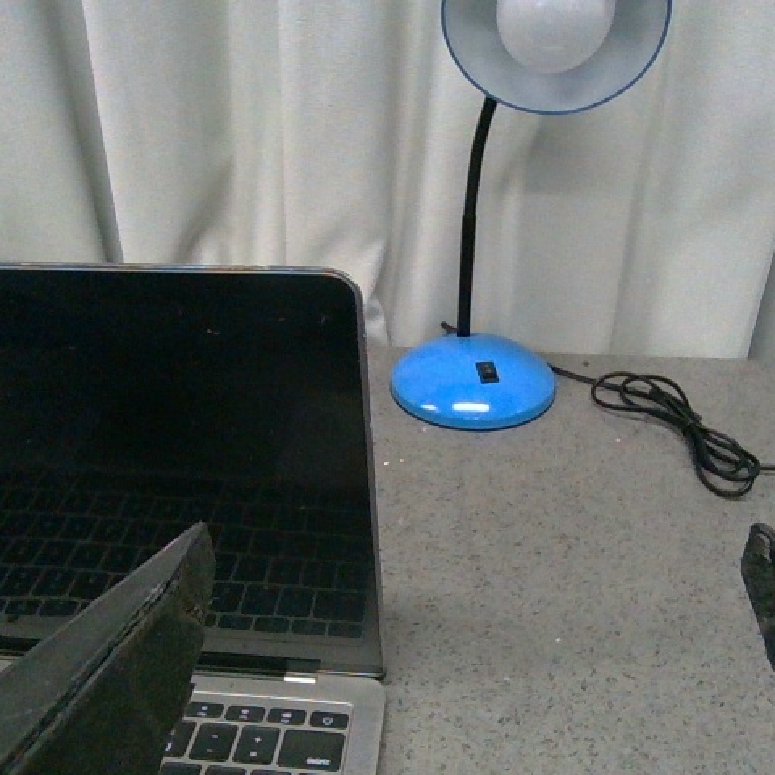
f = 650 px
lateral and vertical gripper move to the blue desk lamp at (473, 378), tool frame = Right 1.7 in, down 7.4 in.
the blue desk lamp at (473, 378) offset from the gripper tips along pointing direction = 15.7 in.
